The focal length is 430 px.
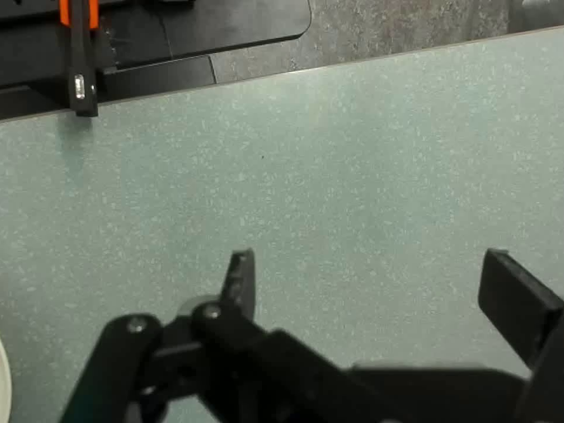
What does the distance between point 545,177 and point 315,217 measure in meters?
0.290

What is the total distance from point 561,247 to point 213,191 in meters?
0.430

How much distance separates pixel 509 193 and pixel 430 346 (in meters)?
0.200

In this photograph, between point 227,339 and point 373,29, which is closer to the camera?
point 227,339

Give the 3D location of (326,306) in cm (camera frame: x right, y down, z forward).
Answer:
(4.8, 10.1, 45.9)

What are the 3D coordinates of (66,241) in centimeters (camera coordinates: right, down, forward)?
(-19.4, 2.7, 38.9)

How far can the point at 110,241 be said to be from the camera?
39.8 centimetres

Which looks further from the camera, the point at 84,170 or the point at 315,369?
the point at 84,170

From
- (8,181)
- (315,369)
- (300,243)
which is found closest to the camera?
(315,369)

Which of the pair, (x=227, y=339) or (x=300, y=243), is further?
(x=300, y=243)

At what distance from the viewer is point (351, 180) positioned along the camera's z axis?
1.482 feet

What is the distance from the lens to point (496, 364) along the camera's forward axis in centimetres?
52.2

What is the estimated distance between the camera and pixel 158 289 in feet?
1.357

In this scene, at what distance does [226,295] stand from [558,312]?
93 millimetres

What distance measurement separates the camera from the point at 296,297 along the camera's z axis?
450 mm

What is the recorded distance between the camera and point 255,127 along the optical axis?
16.58 inches

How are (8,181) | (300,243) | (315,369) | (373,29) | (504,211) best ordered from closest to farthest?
1. (315,369)
2. (8,181)
3. (300,243)
4. (504,211)
5. (373,29)

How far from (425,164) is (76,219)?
14.01 inches

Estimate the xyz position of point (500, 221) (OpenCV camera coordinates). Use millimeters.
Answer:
(255, 11, 503)

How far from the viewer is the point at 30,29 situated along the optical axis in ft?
1.213

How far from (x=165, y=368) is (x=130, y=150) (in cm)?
32.0

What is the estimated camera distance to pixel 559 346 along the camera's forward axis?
93 millimetres

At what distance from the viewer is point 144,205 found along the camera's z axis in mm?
403
